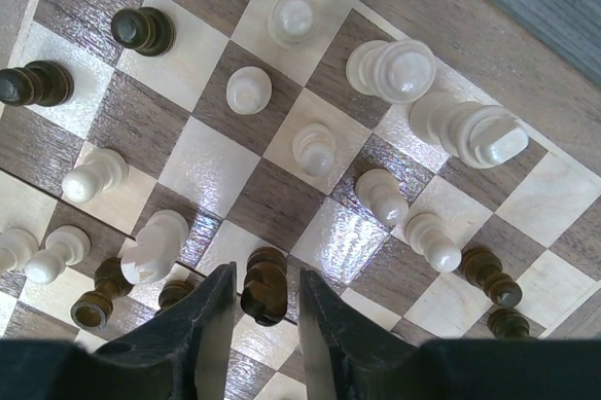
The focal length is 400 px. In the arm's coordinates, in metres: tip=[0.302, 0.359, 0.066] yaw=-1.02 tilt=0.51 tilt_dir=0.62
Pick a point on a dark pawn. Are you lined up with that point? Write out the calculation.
Dark pawn: pixel (43, 84)
Where the gripper would land: (265, 277)
Gap right in the image ≈ -0.072 m
Gap up in the image ≈ 0.066 m
Image right, in the arm's axes = (cos(yaw), sin(yaw)) = (cos(-1.02), sin(-1.02)) = (0.523, -0.852)
Image up, in the arm's axes = (-sin(yaw), cos(yaw)) = (0.852, 0.523)
Move = gap right * image right + gap up * image up = -0.072 * (0.523, -0.852) + 0.066 * (0.852, 0.523) = (0.019, 0.096) m
Target = tip + move = (0.302, 0.359) + (0.019, 0.096) = (0.321, 0.455) m
Distance to move = sqrt(0.019^2 + 0.096^2) = 0.098 m
Lined up (within 0.02 m)? 0.098 >= 0.02, so no
